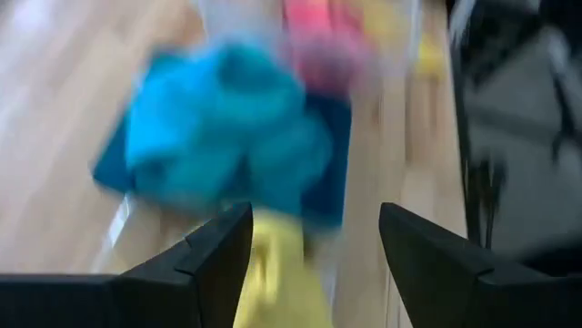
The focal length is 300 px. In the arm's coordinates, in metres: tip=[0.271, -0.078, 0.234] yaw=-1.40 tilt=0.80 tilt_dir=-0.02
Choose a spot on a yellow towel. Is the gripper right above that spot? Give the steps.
Yellow towel: pixel (282, 303)
Where the gripper would land: (270, 266)
Gap right in the image ≈ 0.011 m
Gap up in the image ≈ -0.029 m
Image right, in the arm's axes = (cos(yaw), sin(yaw)) = (cos(-1.40), sin(-1.40)) = (0.170, -0.985)
Image up, in the arm's axes = (-sin(yaw), cos(yaw)) = (0.985, 0.170)
Move = gap right × image right + gap up × image up = 0.011 × (0.170, -0.985) + (-0.029) × (0.985, 0.170) = (-0.027, -0.016) m
Target = tip + move = (0.271, -0.078) + (-0.027, -0.016) = (0.244, -0.094) m
Distance to move = √((-0.027)² + (-0.016)²) = 0.031 m
Lined up (within 0.02 m)? 0.031 ≥ 0.02, so no
